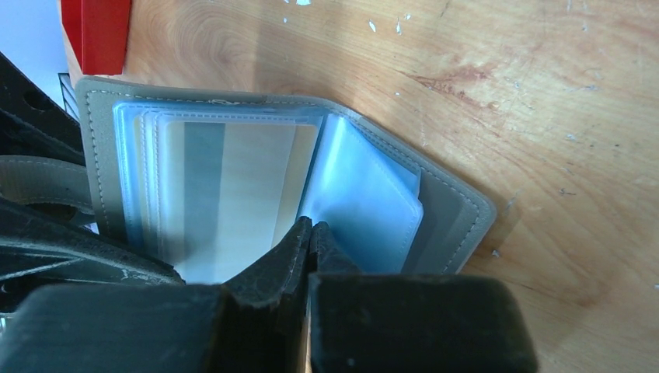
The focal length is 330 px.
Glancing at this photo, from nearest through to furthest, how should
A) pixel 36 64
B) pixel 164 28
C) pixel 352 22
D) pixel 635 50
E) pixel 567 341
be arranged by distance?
pixel 635 50
pixel 567 341
pixel 352 22
pixel 164 28
pixel 36 64

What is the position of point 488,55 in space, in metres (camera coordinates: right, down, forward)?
(0.045, -0.036, 0.091)

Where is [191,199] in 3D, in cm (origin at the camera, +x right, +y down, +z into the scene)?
(-5.1, 0.6, 12.6)

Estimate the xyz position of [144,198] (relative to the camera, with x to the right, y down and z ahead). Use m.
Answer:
(-0.066, 0.005, 0.121)

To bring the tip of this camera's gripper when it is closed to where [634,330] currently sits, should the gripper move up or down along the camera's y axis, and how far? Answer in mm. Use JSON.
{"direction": "down", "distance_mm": 18}

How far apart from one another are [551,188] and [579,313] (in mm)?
35

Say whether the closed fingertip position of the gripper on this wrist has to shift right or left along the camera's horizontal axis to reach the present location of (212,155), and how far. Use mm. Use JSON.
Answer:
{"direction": "left", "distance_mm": 35}

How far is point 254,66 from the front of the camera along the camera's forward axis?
16.9 centimetres

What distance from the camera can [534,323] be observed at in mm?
99

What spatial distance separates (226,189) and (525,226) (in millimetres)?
102

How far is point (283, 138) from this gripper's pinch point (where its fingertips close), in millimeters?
44

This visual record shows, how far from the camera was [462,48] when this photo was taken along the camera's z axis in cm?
9.6

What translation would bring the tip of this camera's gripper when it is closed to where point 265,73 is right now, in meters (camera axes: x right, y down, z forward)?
(-0.024, -0.073, 0.015)

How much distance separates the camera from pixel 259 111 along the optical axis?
11.7 centimetres

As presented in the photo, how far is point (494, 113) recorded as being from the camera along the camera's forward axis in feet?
0.307

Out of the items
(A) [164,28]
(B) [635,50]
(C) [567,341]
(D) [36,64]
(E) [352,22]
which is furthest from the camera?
(D) [36,64]

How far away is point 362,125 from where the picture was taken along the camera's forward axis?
0.125 meters

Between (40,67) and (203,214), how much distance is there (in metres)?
0.627

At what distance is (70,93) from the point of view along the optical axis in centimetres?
55.8

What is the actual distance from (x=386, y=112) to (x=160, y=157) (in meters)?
0.080

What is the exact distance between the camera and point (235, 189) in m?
0.130

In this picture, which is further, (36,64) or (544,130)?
(36,64)

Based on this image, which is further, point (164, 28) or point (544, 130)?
point (164, 28)

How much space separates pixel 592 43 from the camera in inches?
2.97

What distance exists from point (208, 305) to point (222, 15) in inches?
7.28

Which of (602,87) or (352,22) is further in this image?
(352,22)
